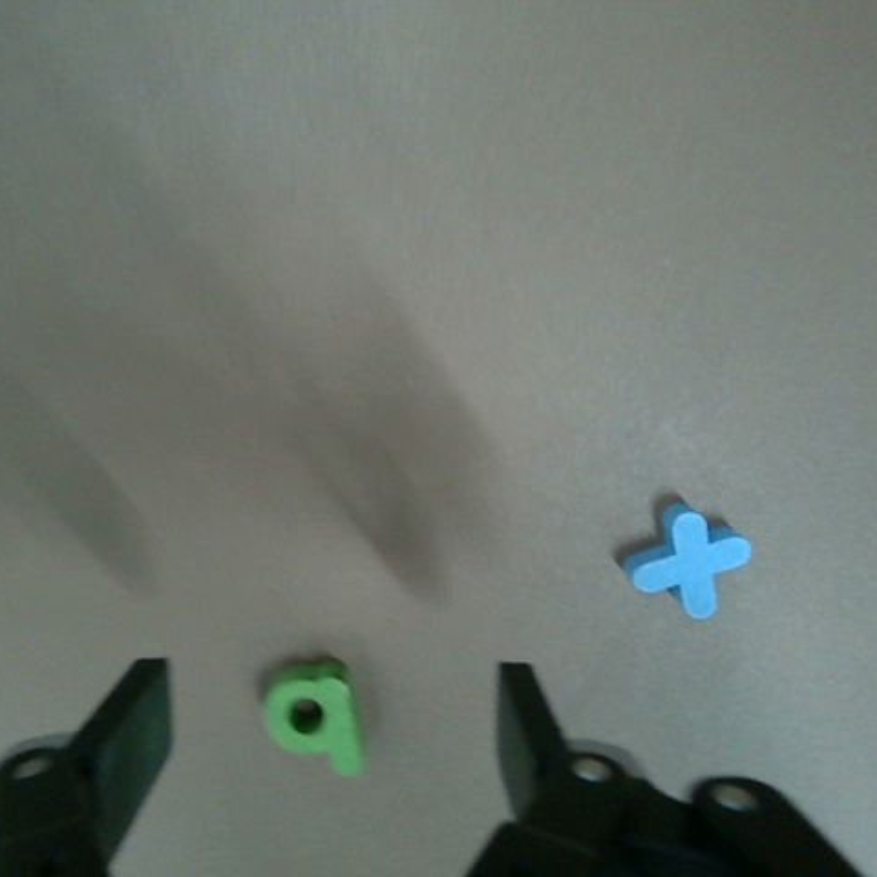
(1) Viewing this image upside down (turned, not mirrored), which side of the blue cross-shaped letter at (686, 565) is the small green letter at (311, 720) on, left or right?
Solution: Right.
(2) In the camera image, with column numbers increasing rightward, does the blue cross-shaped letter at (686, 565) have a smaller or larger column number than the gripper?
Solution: Larger.
